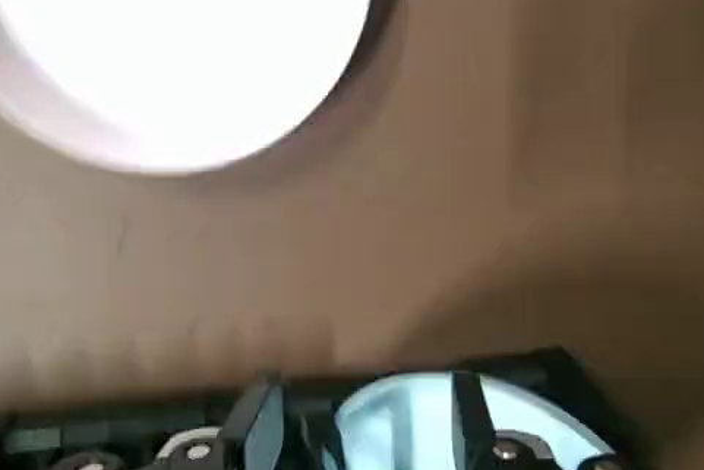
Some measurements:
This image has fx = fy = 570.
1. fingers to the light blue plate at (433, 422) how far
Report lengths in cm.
14.4 centimetres
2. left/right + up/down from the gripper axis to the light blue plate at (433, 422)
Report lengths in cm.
2.5 centimetres right / 7.3 centimetres down
